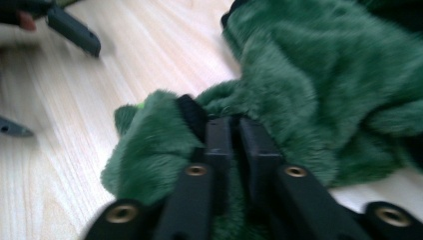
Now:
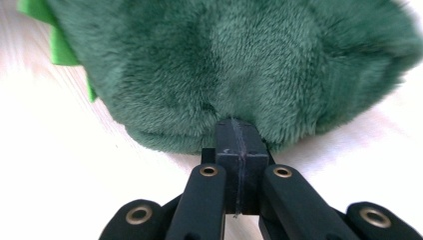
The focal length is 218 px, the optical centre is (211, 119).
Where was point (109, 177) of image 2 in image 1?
out of view
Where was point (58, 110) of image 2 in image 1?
[52, 206]
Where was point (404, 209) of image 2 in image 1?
out of view
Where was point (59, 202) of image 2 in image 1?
out of view
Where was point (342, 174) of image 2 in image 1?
out of view
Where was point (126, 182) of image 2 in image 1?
out of view
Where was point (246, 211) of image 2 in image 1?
on the gripper
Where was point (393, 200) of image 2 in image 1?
out of view
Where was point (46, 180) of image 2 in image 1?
out of view
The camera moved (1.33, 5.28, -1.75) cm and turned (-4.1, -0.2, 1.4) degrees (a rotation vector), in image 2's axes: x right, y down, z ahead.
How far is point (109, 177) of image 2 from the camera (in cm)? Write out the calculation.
In image 1: out of view, so can't triangulate
Estimated depth ≈ 12.8 cm
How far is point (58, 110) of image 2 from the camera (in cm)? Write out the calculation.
In image 1: (52, 206)
Lens distortion: small
With the camera's turn undone = (52, 206) rotated by (4.1, 0.2, -1.4) degrees = (59, 192)
Parallax in y = 192 − 110 = 82 px
Pixels from centre = 192 − 119 = 73 px
Depth = (focal length × move down − pixels from centre × move ahead) / parallax = (218 × 5.28 − 73 × (-1.75)) / 82 = (1151.04 − (-127.75)) / 82 = 1278.79 / 82 = 15.6 cm
